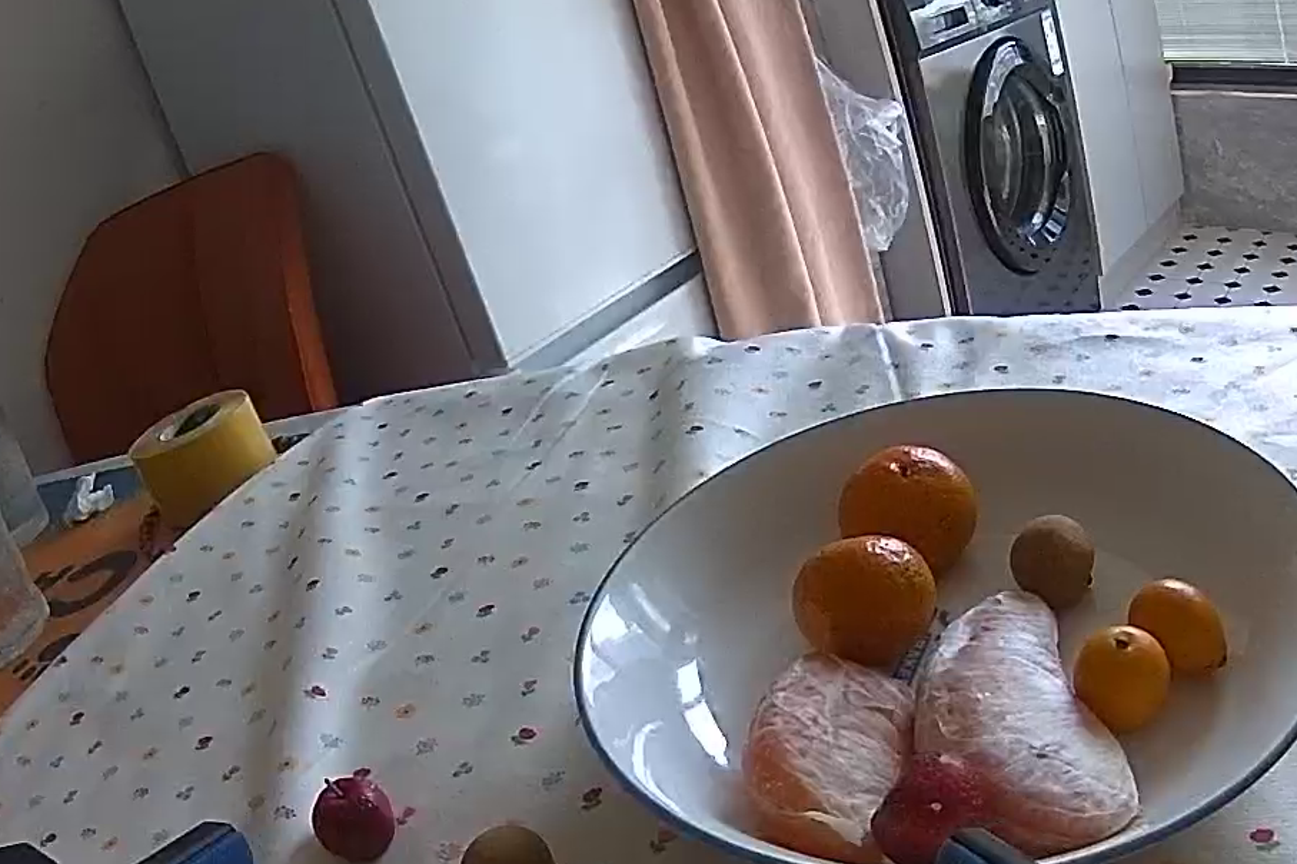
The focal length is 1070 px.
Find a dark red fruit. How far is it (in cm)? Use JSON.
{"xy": [353, 816], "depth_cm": 29.4}
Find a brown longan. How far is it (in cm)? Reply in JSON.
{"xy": [1051, 558], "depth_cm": 27.7}
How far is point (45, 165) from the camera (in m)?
1.17
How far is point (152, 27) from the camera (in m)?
1.15
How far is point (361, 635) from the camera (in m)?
0.40
